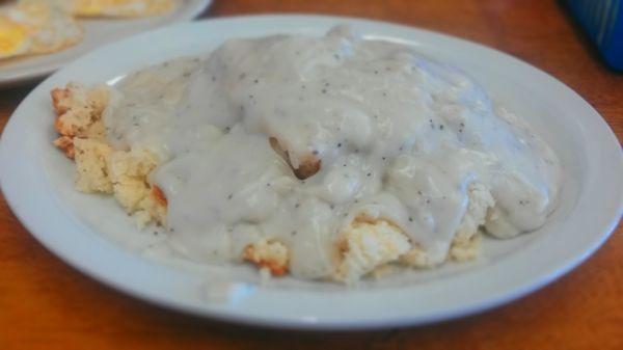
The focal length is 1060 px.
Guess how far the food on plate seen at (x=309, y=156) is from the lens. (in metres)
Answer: 0.49 metres
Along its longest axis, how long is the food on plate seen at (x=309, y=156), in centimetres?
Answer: 24 centimetres
